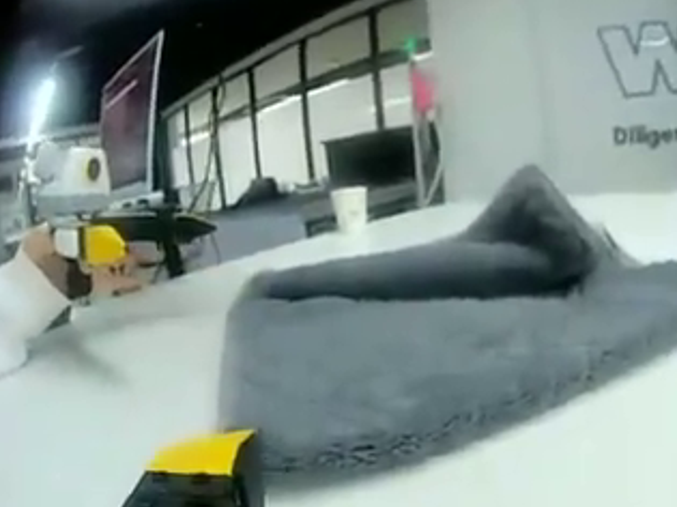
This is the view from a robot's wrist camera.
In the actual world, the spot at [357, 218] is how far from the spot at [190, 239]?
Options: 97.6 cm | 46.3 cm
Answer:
46.3 cm
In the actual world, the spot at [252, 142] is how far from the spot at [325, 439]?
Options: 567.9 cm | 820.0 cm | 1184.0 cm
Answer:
567.9 cm
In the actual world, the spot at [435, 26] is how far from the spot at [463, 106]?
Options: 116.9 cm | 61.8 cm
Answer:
61.8 cm
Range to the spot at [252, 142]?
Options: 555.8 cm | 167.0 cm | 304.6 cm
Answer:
555.8 cm
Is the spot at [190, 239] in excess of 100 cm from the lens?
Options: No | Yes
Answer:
No
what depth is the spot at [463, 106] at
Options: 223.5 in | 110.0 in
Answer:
110.0 in
